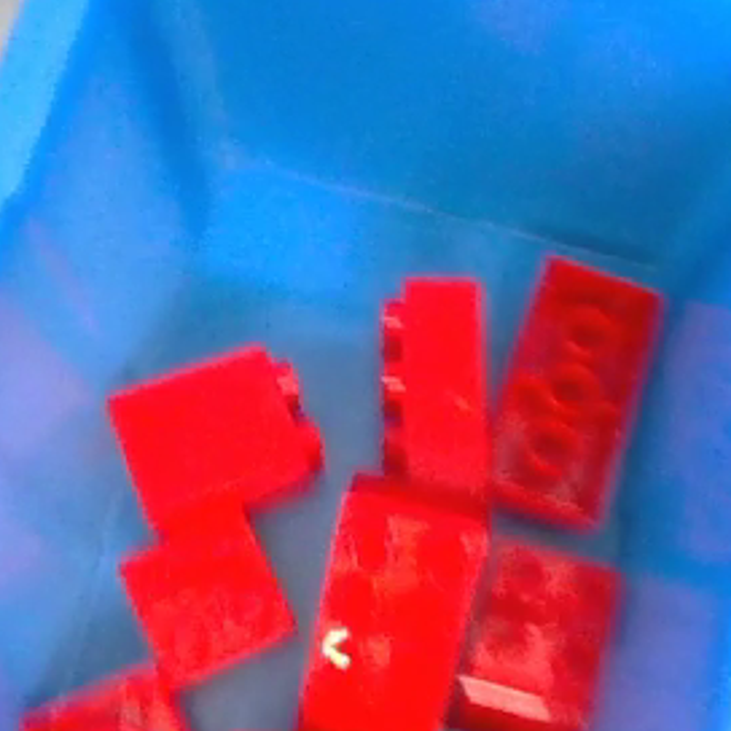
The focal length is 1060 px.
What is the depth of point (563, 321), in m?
0.270
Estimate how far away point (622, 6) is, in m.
0.205
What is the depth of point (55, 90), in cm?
17.7
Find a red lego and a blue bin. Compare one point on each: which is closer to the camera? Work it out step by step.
Red lego: at (587, 337), depth ≈ 27.1 cm
Blue bin: at (323, 65), depth ≈ 23.8 cm
Compare the depths: 23.8 < 27.1
Closer: blue bin
